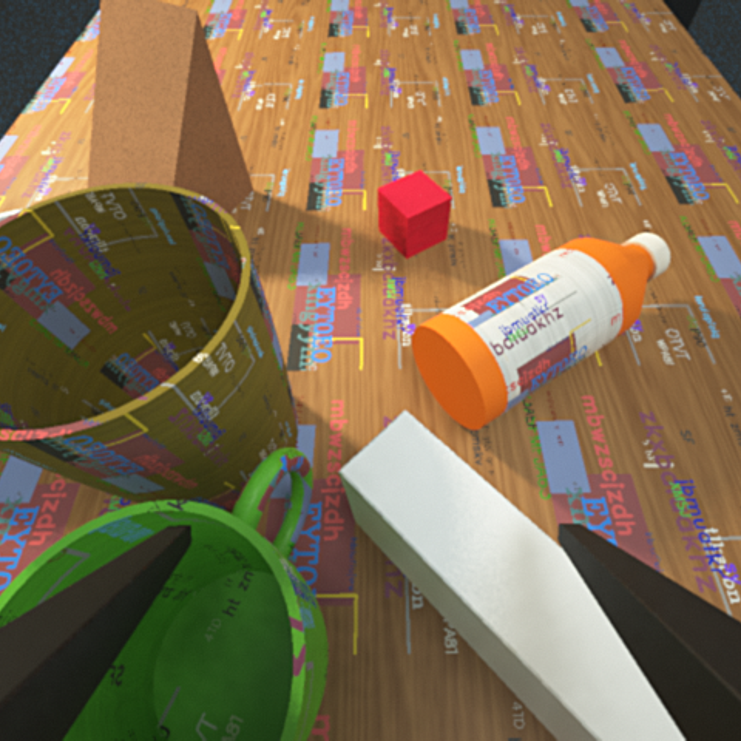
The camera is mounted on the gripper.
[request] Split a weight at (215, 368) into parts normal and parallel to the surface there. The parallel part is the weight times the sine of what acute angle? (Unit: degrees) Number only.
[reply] 89
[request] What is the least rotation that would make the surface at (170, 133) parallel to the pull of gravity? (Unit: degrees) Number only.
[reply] 42
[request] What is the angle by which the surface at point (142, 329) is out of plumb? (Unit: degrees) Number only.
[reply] 4
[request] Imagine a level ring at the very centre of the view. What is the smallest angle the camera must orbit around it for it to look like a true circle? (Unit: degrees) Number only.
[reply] 31
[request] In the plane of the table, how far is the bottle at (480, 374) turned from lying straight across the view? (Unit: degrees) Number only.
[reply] 33
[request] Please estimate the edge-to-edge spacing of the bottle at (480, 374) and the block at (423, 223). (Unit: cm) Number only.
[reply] 8.1
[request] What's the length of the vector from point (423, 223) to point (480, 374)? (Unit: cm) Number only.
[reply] 15.1
